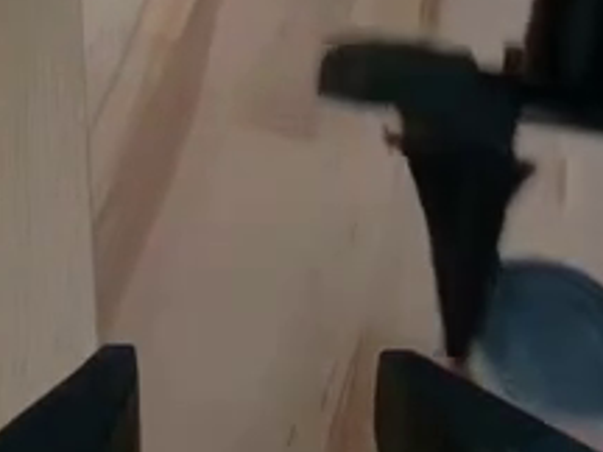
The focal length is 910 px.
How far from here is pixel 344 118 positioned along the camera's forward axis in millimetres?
520

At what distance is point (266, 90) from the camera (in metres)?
0.521

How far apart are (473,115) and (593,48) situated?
0.144 ft

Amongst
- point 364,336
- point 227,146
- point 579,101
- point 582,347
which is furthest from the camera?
point 227,146

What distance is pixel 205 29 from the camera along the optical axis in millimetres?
543

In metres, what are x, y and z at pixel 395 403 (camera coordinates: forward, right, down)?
(0.099, 0.010, 0.019)

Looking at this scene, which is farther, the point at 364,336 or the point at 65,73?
the point at 364,336

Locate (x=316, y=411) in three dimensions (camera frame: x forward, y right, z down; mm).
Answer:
(405, 6, 83)

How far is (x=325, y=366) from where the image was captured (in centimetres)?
42.0

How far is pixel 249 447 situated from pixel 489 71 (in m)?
0.195

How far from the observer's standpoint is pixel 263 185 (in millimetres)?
477

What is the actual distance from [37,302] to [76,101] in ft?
0.251

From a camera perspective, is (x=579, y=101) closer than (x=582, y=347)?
Yes

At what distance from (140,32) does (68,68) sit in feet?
0.804

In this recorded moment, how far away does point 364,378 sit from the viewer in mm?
421

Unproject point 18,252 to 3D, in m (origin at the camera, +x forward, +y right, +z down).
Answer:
(0.248, -0.080, 0.007)

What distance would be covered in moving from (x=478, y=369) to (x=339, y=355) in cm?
10.6

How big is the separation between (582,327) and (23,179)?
8.00 inches

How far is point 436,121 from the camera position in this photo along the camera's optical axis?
27.0 centimetres

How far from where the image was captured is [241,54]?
1.756 ft

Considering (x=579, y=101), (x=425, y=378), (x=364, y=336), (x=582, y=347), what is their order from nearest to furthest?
(x=425, y=378) → (x=579, y=101) → (x=582, y=347) → (x=364, y=336)

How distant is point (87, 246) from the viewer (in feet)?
0.832

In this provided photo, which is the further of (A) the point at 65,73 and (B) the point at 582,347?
(B) the point at 582,347
